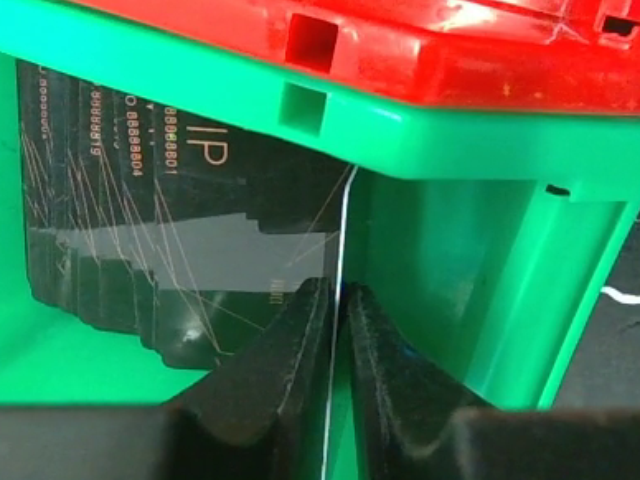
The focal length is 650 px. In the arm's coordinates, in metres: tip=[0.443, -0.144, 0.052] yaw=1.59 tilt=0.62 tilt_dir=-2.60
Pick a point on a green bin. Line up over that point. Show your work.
Green bin: at (490, 154)
Where the gripper would land: (337, 295)
Error right in the picture ~ 0.035 m
Error up in the picture ~ 0.043 m
Picture right, in the arm's axes = (cos(yaw), sin(yaw)) = (cos(1.59), sin(1.59)) = (-0.019, 1.000)
Picture up, in the arm's axes = (-sin(yaw), cos(yaw)) = (-1.000, -0.019)
Move = error right * picture right + error up * picture up = 0.035 * (-0.019, 1.000) + 0.043 * (-1.000, -0.019) = (-0.044, 0.034) m
Goal = tip + move = (0.443, -0.144) + (-0.044, 0.034) = (0.399, -0.110) m
Length of the move = sqrt((-0.044)**2 + 0.034**2) = 0.056 m
Lined up before moving (within 0.02 m)? 0.056 >= 0.02, so no
